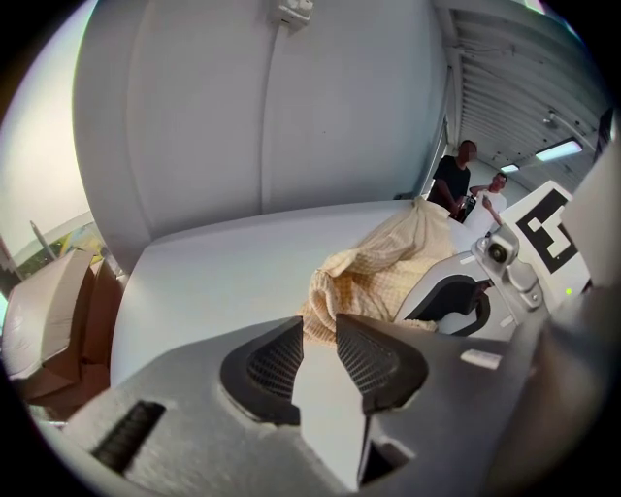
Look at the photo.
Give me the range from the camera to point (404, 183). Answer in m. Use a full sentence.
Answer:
Point (404, 183) appears at a camera distance of 1.014 metres.
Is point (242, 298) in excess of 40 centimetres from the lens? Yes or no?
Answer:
no
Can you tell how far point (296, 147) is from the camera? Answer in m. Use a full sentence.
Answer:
From the viewpoint of this photo, point (296, 147) is 0.332 metres away.
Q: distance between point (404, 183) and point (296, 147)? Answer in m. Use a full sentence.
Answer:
A straight line from point (404, 183) to point (296, 147) would be 1.059 metres long.
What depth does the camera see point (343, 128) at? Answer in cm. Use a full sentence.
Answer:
The estimated depth of point (343, 128) from the camera is 38.4 centimetres.
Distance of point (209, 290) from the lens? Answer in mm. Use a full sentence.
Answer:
The estimated depth of point (209, 290) from the camera is 159 millimetres.
